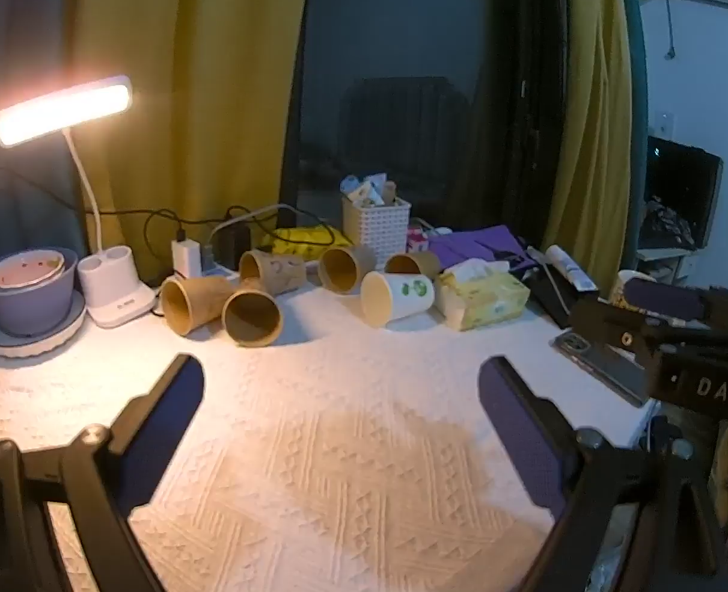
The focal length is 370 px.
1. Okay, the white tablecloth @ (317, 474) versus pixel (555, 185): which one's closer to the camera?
The white tablecloth @ (317, 474).
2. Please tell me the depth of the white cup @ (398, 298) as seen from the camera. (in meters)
0.471 m.
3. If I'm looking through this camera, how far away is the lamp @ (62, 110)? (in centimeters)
23.0 cm.
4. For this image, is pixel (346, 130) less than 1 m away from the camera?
Yes.
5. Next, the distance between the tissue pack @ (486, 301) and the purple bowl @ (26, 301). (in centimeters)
59.3 cm.
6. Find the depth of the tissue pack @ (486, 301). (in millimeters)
486 mm.
